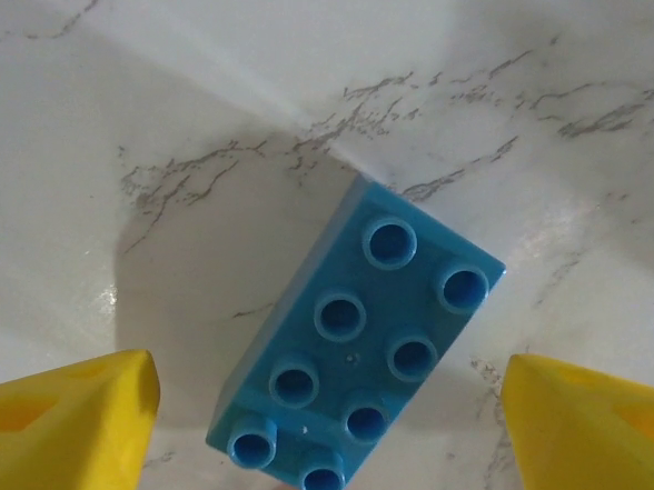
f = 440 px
camera to the blue lego at (356, 358) distance pls
A) 8.3 cm
B) 5.1 cm
C) 3.1 cm
A)
Estimate the camera's range to the point at (204, 191).
A) 9.5 cm
B) 5.1 cm
C) 17.8 cm
A)
For this image, determine the depth of the point at (389, 2).
A) 15.1 cm
B) 8.8 cm
C) 3.0 cm
D) 5.1 cm
B)
The point at (124, 273) is how far from the camera?
A) 5.9 cm
B) 9.9 cm
C) 2.1 cm
D) 3.5 cm
B)
Q: distance between the point at (491, 123) and the point at (499, 59)?
1.3 cm
i need the depth for the point at (491, 385)
A) 3.2 cm
B) 11.0 cm
C) 6.0 cm
B)
Please compute the straight-line distance between the point at (204, 191) and the blue lego at (356, 358).
A) 3.2 cm
B) 4.8 cm
C) 7.3 cm
B)
